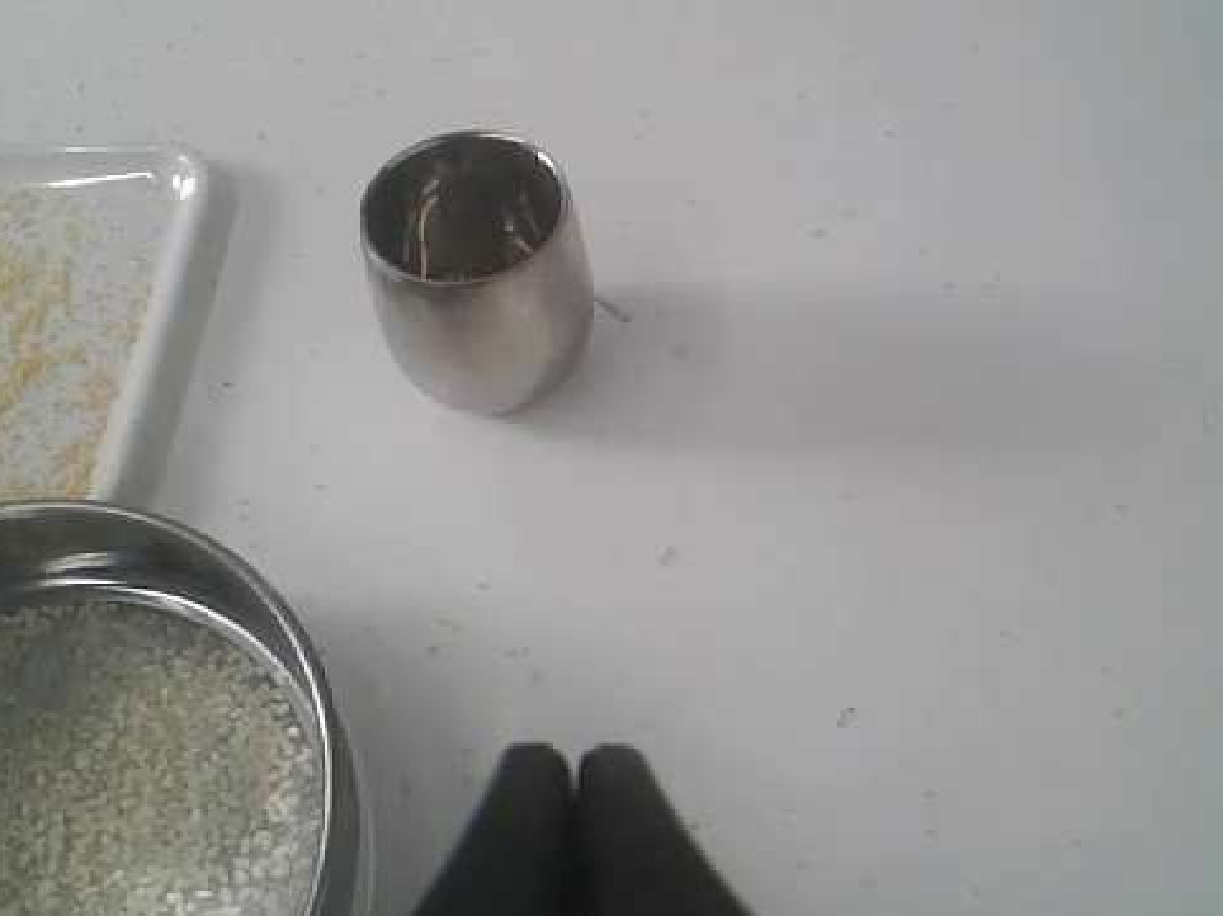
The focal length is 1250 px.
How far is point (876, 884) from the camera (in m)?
0.35
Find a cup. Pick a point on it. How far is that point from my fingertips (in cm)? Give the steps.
Where the fingertips would meet: pixel (567, 857), depth ≈ 12.0 cm
Cup: pixel (470, 234), depth ≈ 44.0 cm
Forward = object depth - fingertip depth = 44.0 - 12.0 = 32.0 cm
Right of the fingertips ≈ -3.0 cm
Down from the fingertips ≈ -12.9 cm
Total distance = sqrt(forward^2 + right^2 + down^2) = sqrt(32.0^2 + (-3.0)^2 + (-12.9)^2) = 34.6 cm
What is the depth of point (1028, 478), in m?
0.42
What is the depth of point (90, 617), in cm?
35.7
